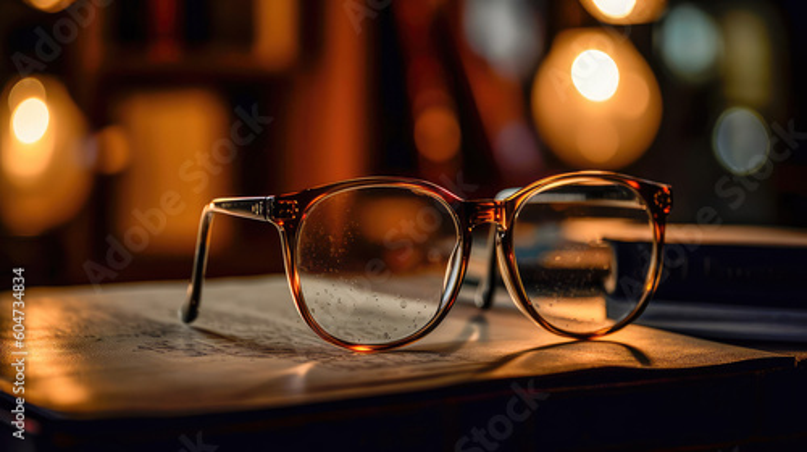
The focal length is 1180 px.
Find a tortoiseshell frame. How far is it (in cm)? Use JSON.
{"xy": [462, 220], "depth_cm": 41.8}
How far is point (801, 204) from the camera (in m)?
0.606
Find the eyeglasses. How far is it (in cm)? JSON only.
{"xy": [423, 254], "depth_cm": 45.5}
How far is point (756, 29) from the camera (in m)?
0.677
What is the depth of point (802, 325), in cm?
40.4
